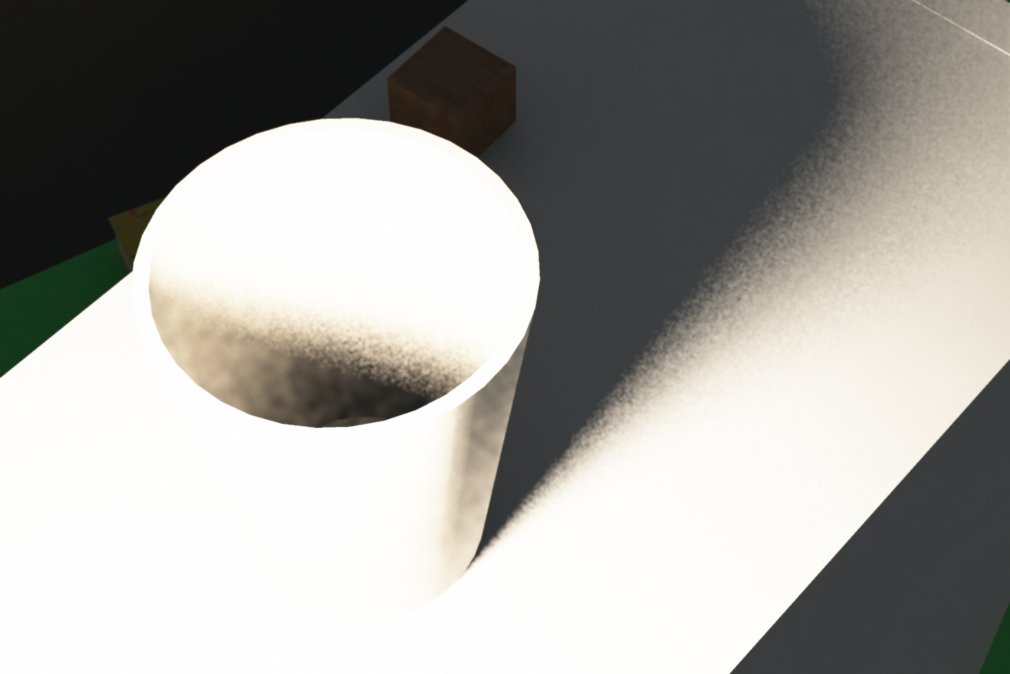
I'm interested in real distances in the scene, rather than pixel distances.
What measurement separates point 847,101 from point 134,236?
29.45 inches

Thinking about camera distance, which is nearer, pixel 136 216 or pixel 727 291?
pixel 727 291

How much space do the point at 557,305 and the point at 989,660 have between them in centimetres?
66.2

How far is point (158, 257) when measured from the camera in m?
0.384

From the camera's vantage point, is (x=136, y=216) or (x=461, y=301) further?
(x=136, y=216)

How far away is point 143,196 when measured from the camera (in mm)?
1751

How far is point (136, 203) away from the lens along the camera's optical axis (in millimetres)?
1753

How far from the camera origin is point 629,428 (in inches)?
18.31

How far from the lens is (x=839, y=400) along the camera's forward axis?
18.47 inches

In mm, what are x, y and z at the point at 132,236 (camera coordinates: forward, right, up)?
(1204, -223, 60)

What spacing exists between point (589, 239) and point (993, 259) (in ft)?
0.325

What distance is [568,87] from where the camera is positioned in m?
0.527

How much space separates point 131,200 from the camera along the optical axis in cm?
174.7

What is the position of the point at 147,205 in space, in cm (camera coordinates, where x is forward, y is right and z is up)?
(121.8, -21.7, 8.0)

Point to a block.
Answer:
[454, 92]

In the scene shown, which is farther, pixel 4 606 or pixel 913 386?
pixel 913 386

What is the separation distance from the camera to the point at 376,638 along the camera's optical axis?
43.4 centimetres

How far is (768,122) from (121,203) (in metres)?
1.288
